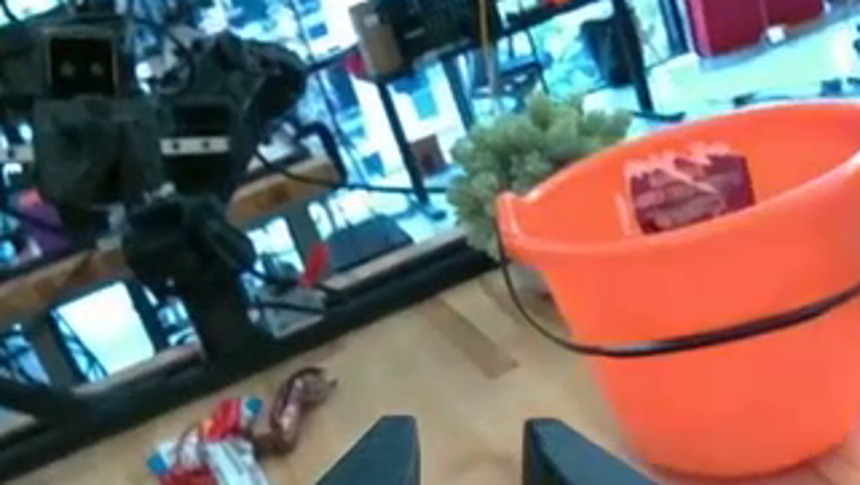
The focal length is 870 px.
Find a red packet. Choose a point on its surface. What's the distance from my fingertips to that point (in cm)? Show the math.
Where the fingertips would meet: pixel (494, 468), depth ≈ 10.9 cm
Red packet: pixel (687, 194), depth ≈ 45.9 cm
Ahead = object depth - fingertip depth = 45.9 - 10.9 = 35.0 cm
Right of the fingertips ≈ 13.6 cm
Down from the fingertips ≈ -8.5 cm
Distance = √(ahead² + right² + down²) = √(35.0² + 13.6² + (-8.5)²) = 38.5 cm
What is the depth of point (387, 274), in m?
0.808
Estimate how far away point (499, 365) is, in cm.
59.3
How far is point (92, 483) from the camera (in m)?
0.662
